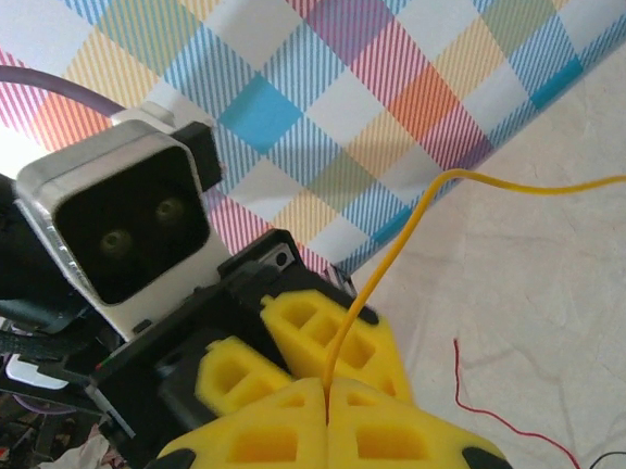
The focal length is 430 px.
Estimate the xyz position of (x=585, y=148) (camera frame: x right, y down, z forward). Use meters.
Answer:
(0.358, -0.114, 0.552)

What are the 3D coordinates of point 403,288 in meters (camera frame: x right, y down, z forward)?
(0.141, 0.083, 0.657)

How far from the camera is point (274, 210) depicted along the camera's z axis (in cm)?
70.2

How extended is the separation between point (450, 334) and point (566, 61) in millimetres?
466

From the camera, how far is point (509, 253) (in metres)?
0.557

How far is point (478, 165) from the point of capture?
678mm

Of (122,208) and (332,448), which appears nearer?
(332,448)

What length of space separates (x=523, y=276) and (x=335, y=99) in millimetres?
347

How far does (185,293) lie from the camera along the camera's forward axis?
6.24 inches

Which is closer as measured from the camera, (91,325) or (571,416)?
(91,325)

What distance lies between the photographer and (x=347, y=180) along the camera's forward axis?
2.294ft

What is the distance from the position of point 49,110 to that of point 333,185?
1.326 ft

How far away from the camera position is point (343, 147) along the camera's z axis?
65.9 cm

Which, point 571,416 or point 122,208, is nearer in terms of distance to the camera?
point 122,208

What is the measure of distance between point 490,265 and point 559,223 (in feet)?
0.323

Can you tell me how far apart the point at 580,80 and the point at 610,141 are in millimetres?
129

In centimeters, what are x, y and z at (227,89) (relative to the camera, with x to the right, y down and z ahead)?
(-11.3, -19.2, 57.0)

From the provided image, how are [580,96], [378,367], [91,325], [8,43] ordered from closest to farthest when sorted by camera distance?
[378,367], [91,325], [8,43], [580,96]

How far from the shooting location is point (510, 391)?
1.553 ft

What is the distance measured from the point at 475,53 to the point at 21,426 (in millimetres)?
3961

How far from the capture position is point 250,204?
2.248ft

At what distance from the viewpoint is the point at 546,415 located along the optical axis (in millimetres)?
436

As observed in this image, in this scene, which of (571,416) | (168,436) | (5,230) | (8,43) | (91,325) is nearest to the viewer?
(168,436)
